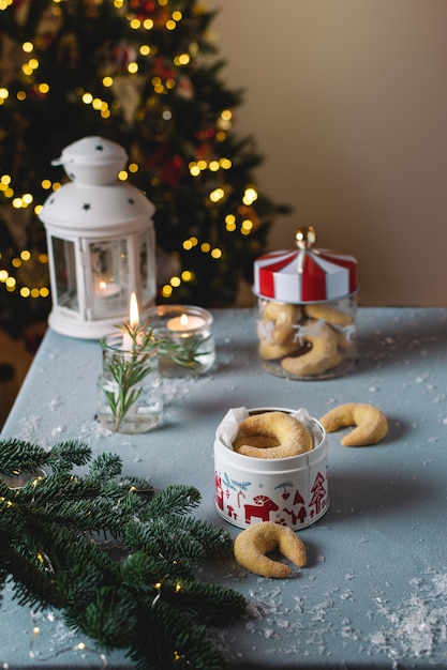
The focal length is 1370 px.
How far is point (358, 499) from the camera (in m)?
1.101
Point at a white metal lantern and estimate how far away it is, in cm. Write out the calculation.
Location: (98, 242)
Endpoints: (98, 137), (98, 336)
Apparent span = 336 - 137 = 199 px
Real span ≈ 20.4 cm
Distance from the camera = focal length × real span / apparent span = 1370 × 20.4 / 199 = 140.4 cm
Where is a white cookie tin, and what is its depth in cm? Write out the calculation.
Location: (270, 478)
Endpoints: (214, 463), (328, 493)
Apparent span = √((328 - 214)² + (493 - 463)²) = 118 px
Real span ≈ 9.0 cm
Distance from the camera = focal length × real span / apparent span = 1370 × 9.0 / 118 = 104.5 cm
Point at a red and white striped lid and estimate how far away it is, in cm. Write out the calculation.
Location: (304, 273)
Endpoints: (254, 275), (356, 271)
Apparent span = √((356 - 254)² + (275 - 271)²) = 102 px
Real span ≈ 9.8 cm
Distance from the camera = focal length × real span / apparent span = 1370 × 9.8 / 102 = 131.6 cm
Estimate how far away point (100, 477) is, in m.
1.096
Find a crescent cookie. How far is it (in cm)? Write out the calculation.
Location: (277, 430)
Endpoints: (238, 435), (311, 437)
Apparent span = √((311 - 238)² + (437 - 435)²) = 73 px
Real span ≈ 5.7 cm
Distance from the camera = focal length × real span / apparent span = 1370 × 5.7 / 73 = 107.0 cm
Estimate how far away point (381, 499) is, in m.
1.099
